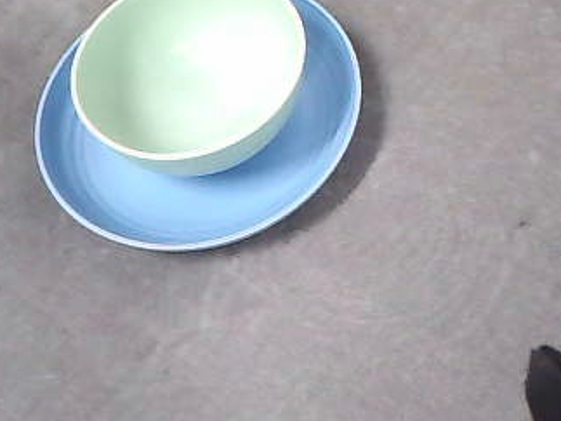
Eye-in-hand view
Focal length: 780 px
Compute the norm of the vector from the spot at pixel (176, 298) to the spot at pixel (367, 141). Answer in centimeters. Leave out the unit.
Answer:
14.4
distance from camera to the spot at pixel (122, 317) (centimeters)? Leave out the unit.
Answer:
43.1
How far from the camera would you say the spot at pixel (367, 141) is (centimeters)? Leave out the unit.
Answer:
46.2
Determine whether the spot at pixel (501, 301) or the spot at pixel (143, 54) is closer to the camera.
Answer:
spot at pixel (501, 301)
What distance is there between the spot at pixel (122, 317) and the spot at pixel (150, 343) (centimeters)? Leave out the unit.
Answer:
2.4
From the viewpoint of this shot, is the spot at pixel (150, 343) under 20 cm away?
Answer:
No.
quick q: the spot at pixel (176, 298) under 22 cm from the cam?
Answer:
No.
